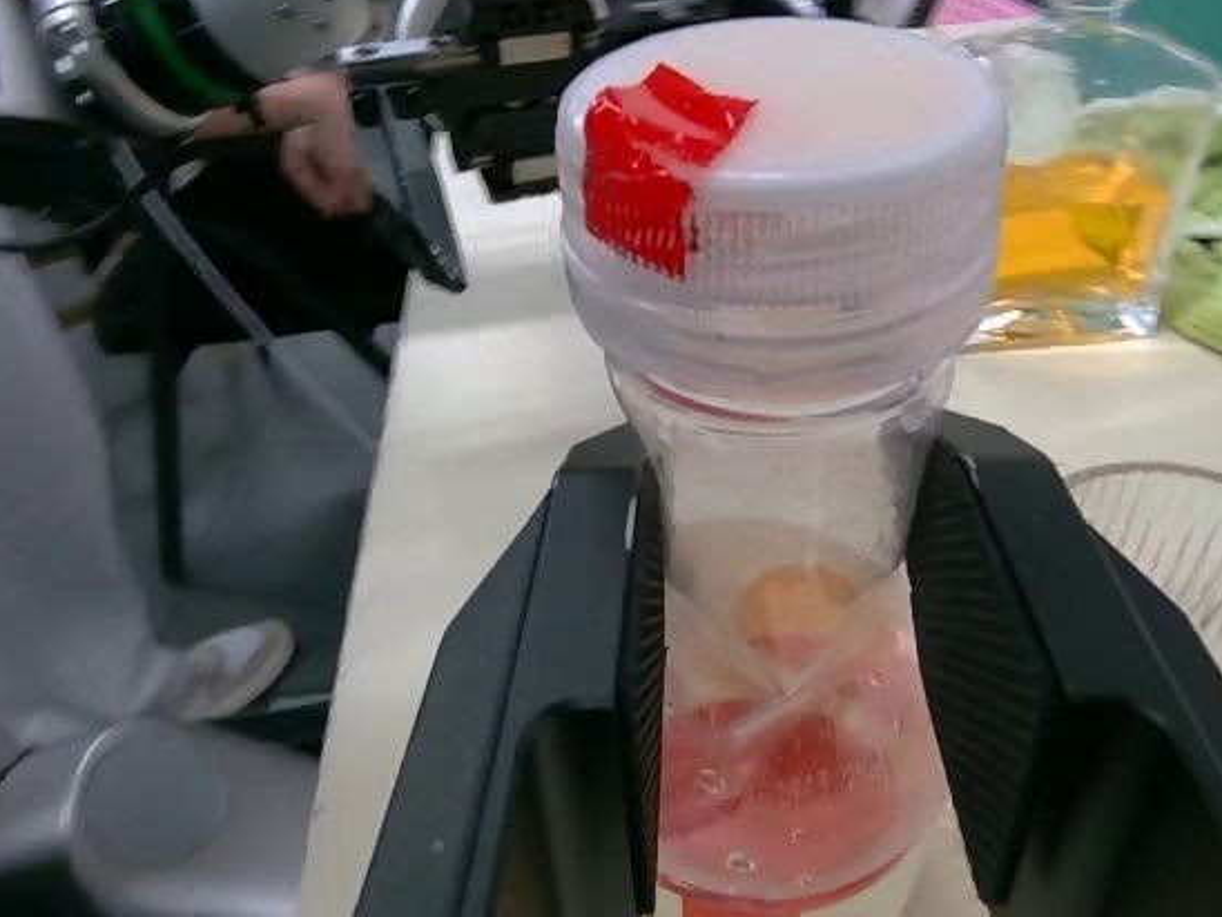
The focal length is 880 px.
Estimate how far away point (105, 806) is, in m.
0.347
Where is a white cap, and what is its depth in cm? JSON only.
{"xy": [835, 280], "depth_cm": 6.2}
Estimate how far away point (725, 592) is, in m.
0.087
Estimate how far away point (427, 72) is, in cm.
25.3
